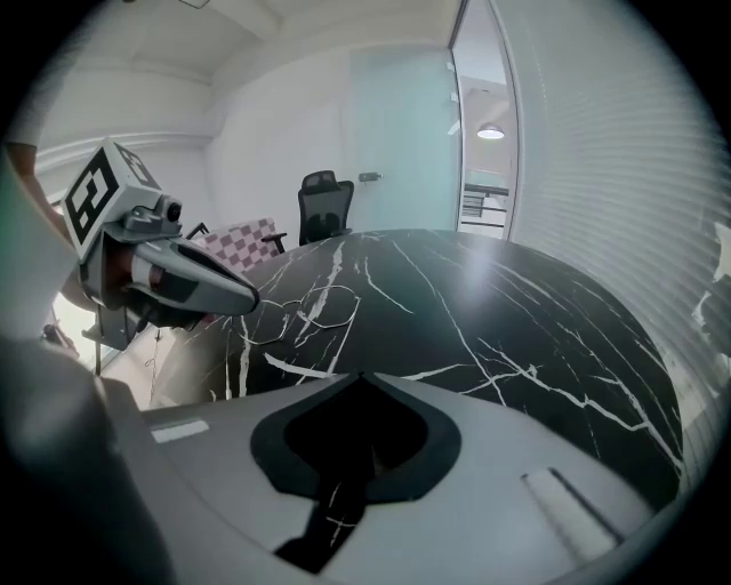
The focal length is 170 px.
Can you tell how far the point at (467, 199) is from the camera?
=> 160.8 centimeters.
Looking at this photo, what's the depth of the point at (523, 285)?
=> 22.0 centimeters.
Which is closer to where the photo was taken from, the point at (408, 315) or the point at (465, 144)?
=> The point at (408, 315).
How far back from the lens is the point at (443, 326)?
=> 16.7 centimeters.
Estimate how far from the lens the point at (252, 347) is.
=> 15.7 centimeters.
